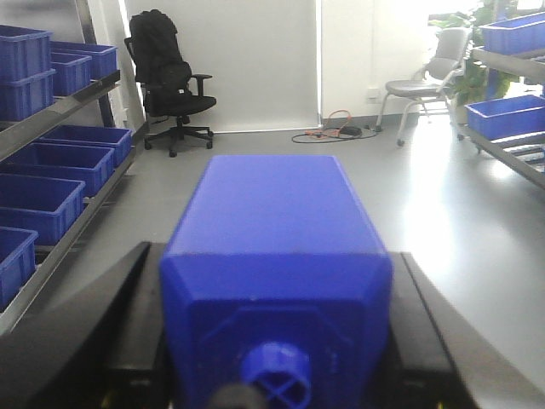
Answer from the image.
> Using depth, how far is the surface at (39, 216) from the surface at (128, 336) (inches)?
That's roughly 74.0 inches.
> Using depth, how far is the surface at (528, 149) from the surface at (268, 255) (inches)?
That's roughly 109.5 inches.
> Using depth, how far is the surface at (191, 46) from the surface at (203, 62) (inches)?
That's roughly 6.3 inches.
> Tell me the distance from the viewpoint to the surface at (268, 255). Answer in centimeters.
About 7.7 centimeters.
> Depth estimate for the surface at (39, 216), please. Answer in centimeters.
The surface at (39, 216) sits about 173.3 centimeters away.
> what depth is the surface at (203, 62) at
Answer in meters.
3.525 meters or so.
